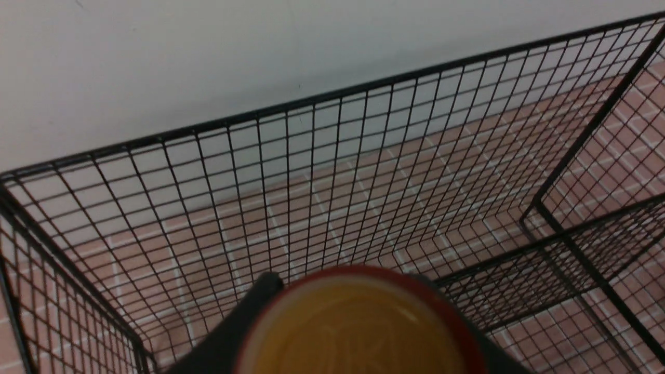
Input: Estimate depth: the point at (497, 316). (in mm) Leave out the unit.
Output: 399
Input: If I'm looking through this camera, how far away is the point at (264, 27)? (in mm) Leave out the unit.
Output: 317
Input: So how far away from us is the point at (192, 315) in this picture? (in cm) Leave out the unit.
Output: 38.9
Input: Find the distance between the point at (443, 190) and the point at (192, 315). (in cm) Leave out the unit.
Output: 27.6
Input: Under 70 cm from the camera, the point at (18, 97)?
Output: Yes
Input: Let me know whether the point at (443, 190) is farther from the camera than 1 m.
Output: No
